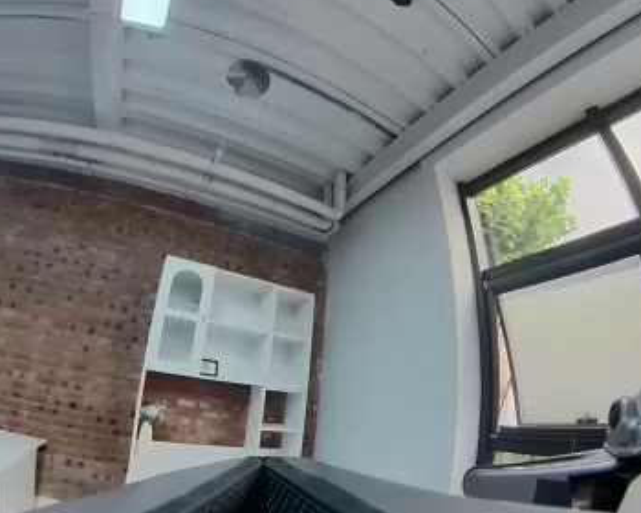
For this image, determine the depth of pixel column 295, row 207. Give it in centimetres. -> The camera is 208.1 centimetres from pixel column 295, row 207.
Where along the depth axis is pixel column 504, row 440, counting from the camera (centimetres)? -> 108.9 centimetres.
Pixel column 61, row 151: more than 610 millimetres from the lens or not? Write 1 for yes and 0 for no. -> 1
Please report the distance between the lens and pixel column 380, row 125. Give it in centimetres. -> I'd say 190.1 centimetres.
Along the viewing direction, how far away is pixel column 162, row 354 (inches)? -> Its depth is about 46.3 inches.
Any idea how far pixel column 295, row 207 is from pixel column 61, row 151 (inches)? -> Approximately 64.6 inches.
